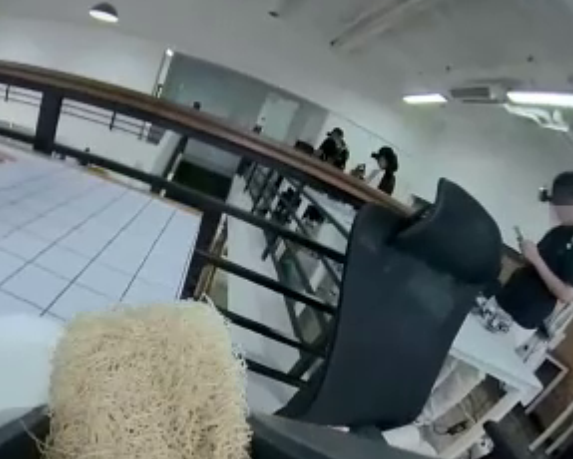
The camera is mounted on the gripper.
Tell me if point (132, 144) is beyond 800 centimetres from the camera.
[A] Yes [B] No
B
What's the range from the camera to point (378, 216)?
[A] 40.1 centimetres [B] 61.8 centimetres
B
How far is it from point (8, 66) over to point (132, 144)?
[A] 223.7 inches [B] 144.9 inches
B
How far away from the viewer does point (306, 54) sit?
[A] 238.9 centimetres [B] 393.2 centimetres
B
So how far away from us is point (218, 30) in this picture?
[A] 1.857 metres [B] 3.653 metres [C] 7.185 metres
B
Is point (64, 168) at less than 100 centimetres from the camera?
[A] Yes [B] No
A
